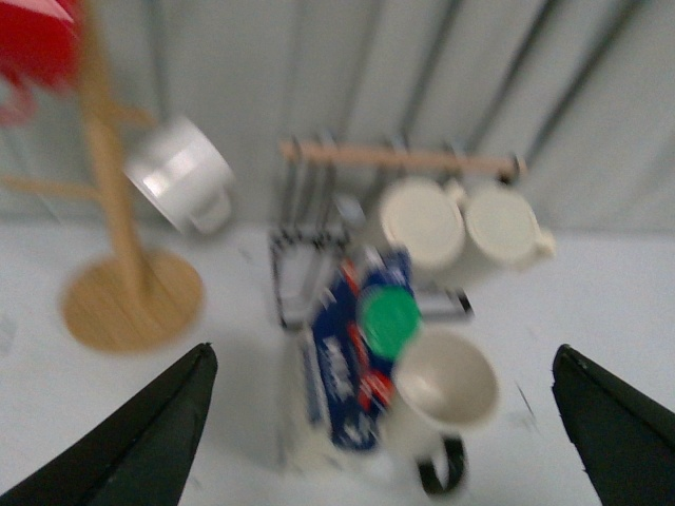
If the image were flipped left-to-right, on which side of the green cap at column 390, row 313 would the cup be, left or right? Right.
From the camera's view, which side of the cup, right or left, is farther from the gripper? Left.
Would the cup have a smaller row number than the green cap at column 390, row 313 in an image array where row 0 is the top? Yes.
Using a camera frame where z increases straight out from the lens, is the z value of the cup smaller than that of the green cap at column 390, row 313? No.
